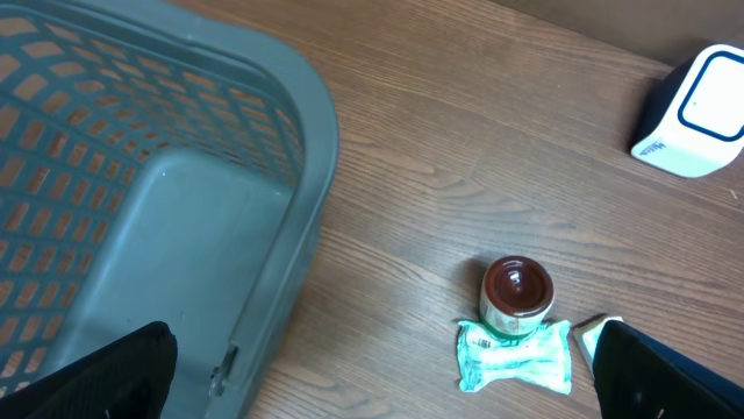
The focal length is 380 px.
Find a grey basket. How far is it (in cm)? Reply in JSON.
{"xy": [169, 129], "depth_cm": 40.2}
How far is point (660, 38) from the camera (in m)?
0.472
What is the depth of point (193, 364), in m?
0.420
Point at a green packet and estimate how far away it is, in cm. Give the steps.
Pixel: (530, 359)
Edges: (458, 357), (570, 357)
Apparent span = 570 - 458 = 112 px
True span ≈ 11.9 cm
Distance from the camera = focal length × true span / apparent span = 380 × 11.9 / 112 = 40.4 cm
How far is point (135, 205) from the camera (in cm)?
44.8
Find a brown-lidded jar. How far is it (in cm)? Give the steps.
Pixel: (517, 296)
Edges: (493, 328), (536, 262)
Apparent span = √((536 - 493)² + (328 - 262)²) = 79 px
True span ≈ 8.2 cm
Distance from the camera = focal length × true span / apparent span = 380 × 8.2 / 79 = 39.4 cm
